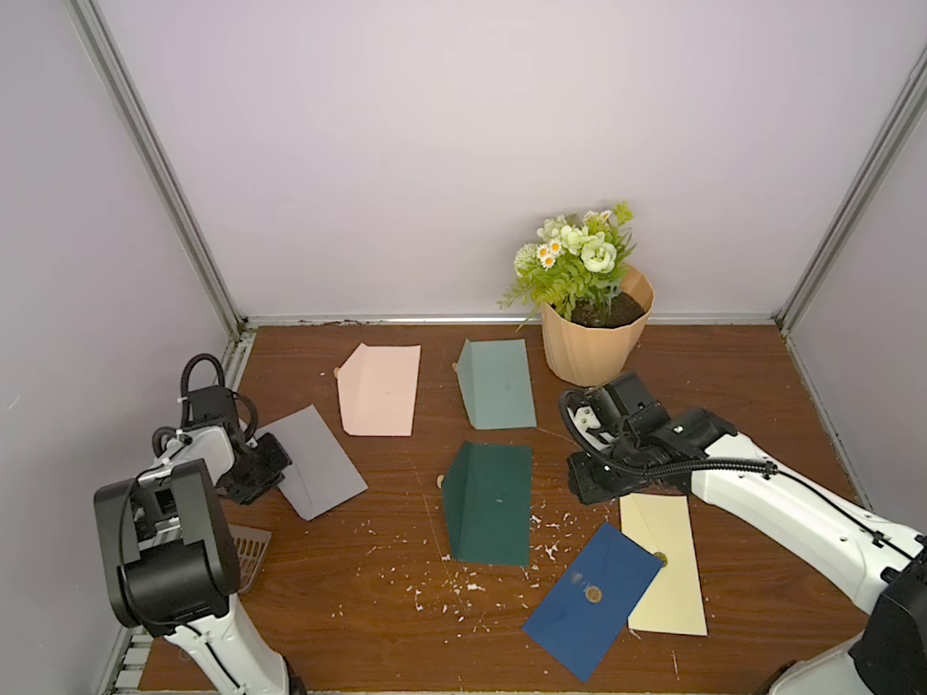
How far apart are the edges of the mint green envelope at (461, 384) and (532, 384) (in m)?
0.138
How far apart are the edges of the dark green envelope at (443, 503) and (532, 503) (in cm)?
14.8
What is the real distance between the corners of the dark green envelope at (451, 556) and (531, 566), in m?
0.127
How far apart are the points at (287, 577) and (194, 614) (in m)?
0.382
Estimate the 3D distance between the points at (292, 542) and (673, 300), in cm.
87.1
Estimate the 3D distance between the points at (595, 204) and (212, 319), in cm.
81.3
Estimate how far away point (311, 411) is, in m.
1.097
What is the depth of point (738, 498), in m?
0.536
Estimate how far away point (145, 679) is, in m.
0.807
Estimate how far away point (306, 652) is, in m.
0.834
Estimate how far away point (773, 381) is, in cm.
114.3
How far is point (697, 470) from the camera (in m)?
0.559
